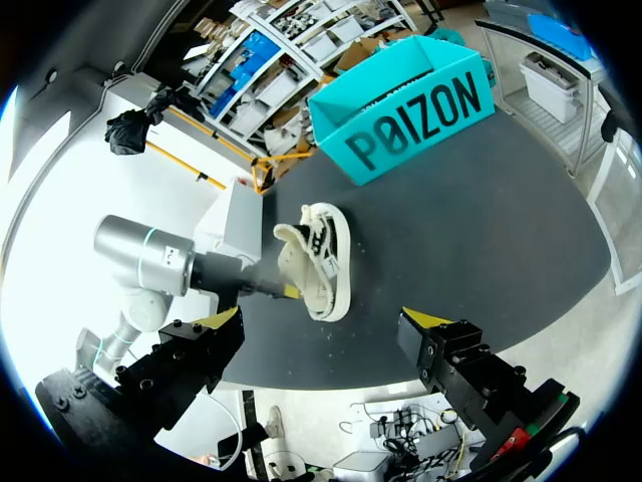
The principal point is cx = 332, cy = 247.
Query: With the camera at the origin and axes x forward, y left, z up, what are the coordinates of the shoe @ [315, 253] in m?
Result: (0.363, 0.012, -0.025)
